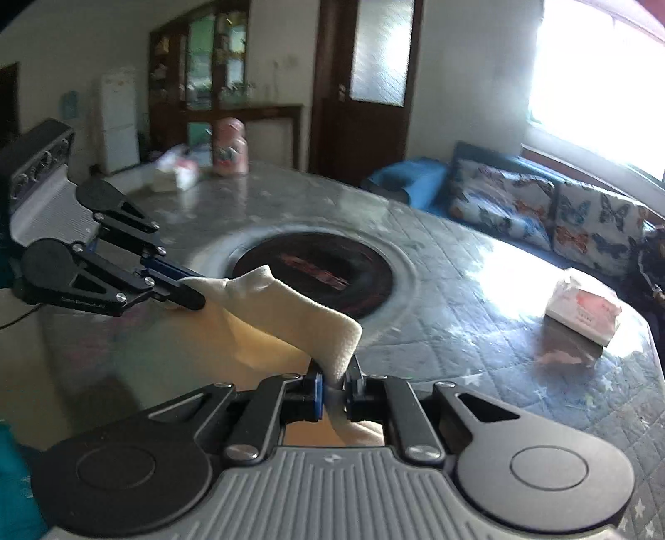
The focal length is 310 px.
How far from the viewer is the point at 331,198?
2.124 ft

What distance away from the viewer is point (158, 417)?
67 millimetres

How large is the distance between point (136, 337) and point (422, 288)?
0.356m

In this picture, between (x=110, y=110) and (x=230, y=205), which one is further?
(x=110, y=110)

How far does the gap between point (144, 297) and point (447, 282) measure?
14.70 inches

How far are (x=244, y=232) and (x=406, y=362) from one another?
1.118 feet

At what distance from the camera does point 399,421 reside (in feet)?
0.225

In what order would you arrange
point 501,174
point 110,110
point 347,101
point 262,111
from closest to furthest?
point 501,174
point 262,111
point 347,101
point 110,110

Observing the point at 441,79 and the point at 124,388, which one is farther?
the point at 441,79

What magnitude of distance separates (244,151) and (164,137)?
146.00 inches

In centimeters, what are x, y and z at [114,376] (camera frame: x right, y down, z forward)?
(-21.3, 8.7, 24.0)

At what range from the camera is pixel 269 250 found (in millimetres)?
456

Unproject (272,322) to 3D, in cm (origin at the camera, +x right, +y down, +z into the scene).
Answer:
(-3.2, 1.8, 16.1)

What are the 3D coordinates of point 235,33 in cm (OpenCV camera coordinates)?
(-100.5, -266.4, 227.9)

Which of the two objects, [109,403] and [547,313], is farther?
[547,313]

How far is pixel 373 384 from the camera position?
0.101 metres

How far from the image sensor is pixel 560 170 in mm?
1590

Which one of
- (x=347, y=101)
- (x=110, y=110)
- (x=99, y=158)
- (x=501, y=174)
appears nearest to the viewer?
(x=501, y=174)

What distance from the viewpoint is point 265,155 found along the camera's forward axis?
2443mm

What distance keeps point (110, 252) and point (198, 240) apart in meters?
0.161

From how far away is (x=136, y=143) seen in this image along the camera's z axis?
3152 mm

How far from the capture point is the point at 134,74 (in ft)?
8.703

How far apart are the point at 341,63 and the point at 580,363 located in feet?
8.807
